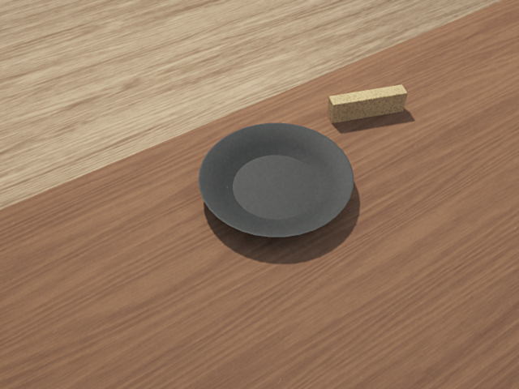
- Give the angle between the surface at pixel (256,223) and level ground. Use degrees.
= 28
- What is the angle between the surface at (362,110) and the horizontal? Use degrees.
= 90
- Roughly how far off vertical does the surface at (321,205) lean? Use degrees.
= 64
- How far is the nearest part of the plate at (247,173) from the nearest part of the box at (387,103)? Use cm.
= 5
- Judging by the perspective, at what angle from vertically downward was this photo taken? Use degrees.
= 41
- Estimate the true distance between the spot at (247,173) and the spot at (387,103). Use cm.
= 23
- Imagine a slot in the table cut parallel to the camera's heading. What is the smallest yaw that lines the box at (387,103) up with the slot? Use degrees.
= 78
